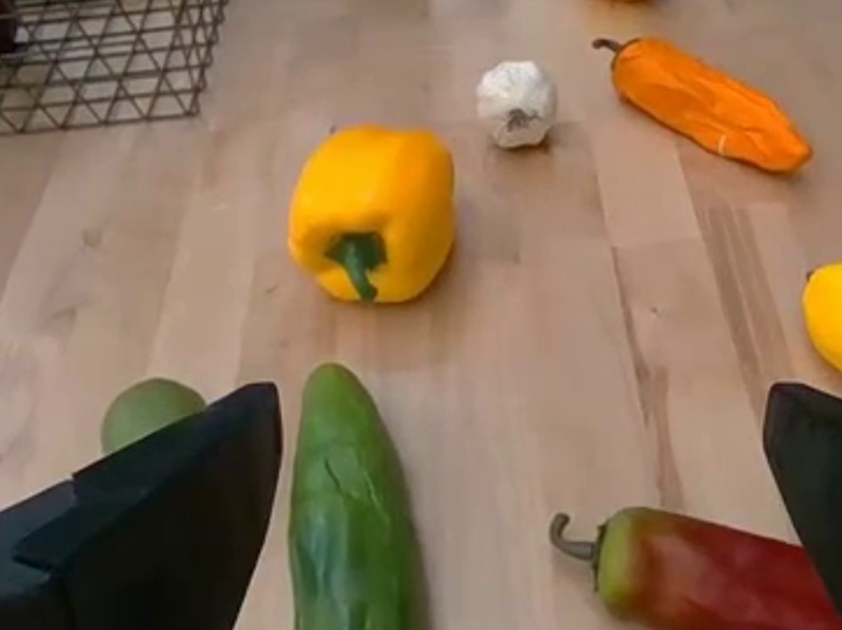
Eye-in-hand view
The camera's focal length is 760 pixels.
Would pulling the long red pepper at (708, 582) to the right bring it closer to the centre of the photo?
no
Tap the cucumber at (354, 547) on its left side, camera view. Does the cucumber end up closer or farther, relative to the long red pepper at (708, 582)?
closer
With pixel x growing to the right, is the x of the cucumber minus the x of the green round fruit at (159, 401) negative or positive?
positive
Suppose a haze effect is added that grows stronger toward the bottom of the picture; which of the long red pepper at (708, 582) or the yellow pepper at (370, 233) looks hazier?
the long red pepper
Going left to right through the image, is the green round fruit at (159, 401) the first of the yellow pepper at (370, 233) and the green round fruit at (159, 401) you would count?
yes
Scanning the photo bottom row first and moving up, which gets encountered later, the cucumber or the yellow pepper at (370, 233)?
the yellow pepper
